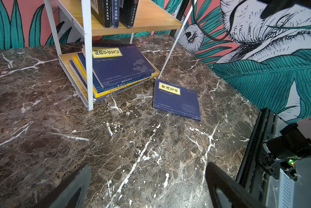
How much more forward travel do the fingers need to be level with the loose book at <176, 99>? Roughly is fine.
The axial distance from the jaws to the loose book at <176, 99> is 34 centimeters.
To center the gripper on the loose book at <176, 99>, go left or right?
Compared with the jaws, the loose book at <176, 99> is off to the right.
